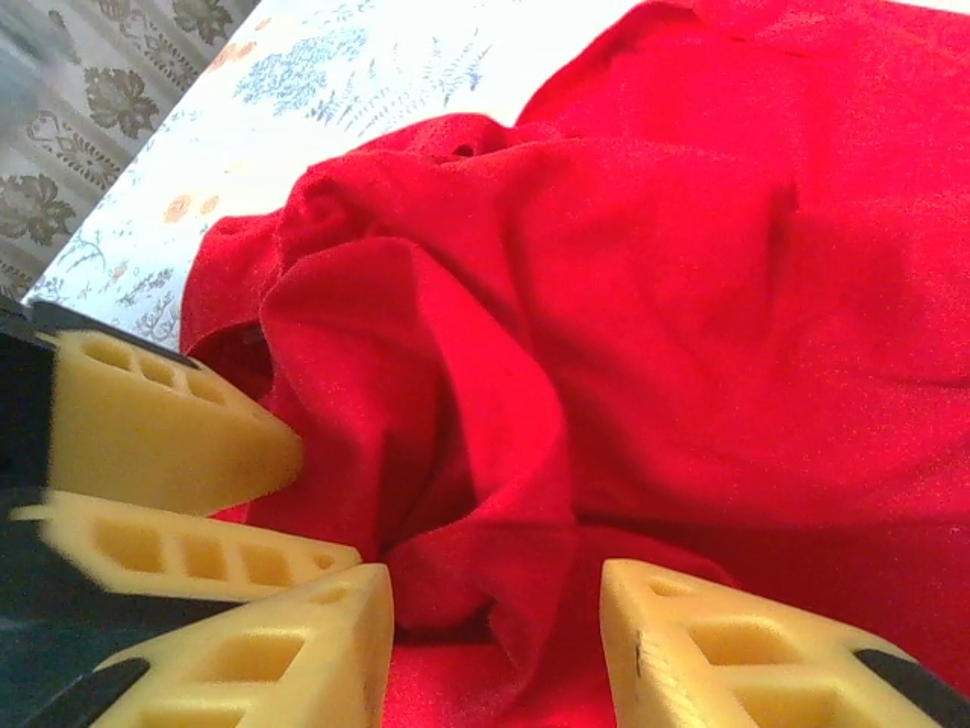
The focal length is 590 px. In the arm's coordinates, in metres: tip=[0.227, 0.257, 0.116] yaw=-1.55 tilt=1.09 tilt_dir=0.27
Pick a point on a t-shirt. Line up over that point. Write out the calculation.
T-shirt: at (637, 290)
Spot straight below the gripper: (639, 657)
Error right in the image: about 0.023 m
Error up in the image: about 0.097 m
Image right, in the arm's axes = (cos(yaw), sin(yaw)) = (cos(-1.55), sin(-1.55)) = (0.021, -1.000)
Image up, in the arm's axes = (-sin(yaw), cos(yaw)) = (1.000, 0.021)
Move = error right * image right + error up * image up = 0.023 * (0.021, -1.000) + 0.097 * (1.000, 0.021) = (0.097, -0.021) m
New position = tip + move = (0.227, 0.257) + (0.097, -0.021) = (0.324, 0.236) m
Distance to move = sqrt(0.097^2 + (-0.021)^2) = 0.099 m
Lined up to begin with (within 0.02 m)? 0.099 >= 0.02, so no
